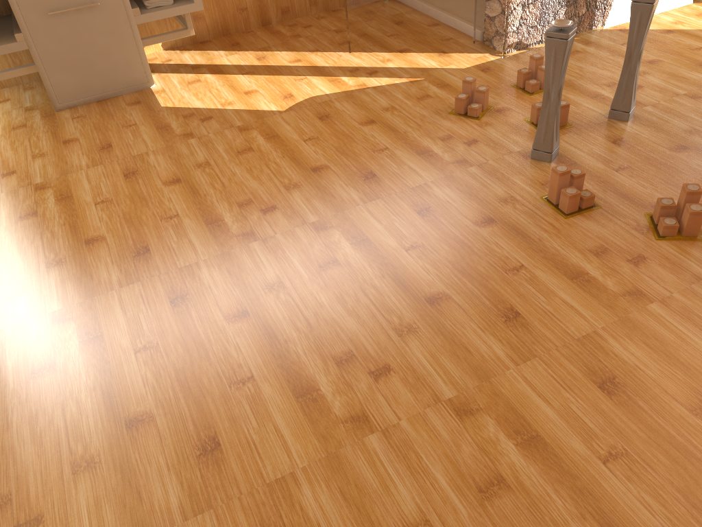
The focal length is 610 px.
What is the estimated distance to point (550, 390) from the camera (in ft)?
4.67

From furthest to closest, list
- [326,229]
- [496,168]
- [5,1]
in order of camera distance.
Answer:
[5,1], [496,168], [326,229]

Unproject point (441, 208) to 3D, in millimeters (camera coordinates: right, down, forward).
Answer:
(300, -184, 2025)

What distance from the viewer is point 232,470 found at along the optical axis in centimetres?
133

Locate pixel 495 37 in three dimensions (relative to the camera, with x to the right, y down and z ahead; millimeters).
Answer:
(700, -1090, 2934)

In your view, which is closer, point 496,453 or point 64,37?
point 496,453

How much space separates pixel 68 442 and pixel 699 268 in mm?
1705

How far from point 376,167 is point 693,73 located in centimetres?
152

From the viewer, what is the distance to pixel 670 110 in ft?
7.89

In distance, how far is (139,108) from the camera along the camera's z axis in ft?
9.38

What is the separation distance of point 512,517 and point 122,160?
2012mm

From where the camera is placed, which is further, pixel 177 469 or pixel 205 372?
pixel 205 372

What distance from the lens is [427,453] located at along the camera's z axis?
1323 millimetres

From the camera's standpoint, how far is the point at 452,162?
224 centimetres

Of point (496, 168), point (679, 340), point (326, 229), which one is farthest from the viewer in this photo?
point (496, 168)

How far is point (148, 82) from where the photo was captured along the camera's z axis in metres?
3.02

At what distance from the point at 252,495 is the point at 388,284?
0.71 m

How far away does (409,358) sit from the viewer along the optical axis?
1.54 m

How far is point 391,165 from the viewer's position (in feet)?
7.42

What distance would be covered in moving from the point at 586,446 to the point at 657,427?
0.17 m

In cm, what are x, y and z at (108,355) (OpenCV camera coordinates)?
(-65, 25, 163)

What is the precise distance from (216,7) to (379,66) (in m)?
1.12

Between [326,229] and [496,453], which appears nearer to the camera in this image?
[496,453]
